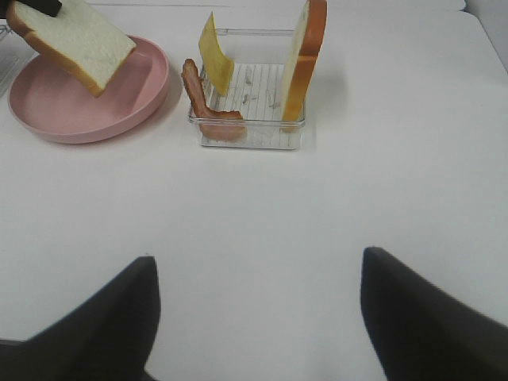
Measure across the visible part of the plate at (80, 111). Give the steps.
Real span ≈ 19.4 cm
Opposite edges: (11, 111), (169, 77)
Span in pixels = √((169 - 11)² + (111 - 77)²) = 162 px
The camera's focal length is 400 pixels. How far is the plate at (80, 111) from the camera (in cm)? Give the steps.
Depth = focal length × real span / span in pixels = 400 × 19.4 / 162 = 47.9 cm
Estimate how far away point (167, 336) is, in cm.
34.1
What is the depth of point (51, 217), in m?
0.422
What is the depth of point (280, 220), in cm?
41.1
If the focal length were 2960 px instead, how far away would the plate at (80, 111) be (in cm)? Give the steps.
Depth = focal length × real span / span in pixels = 2960 × 19.4 / 162 = 354.5 cm
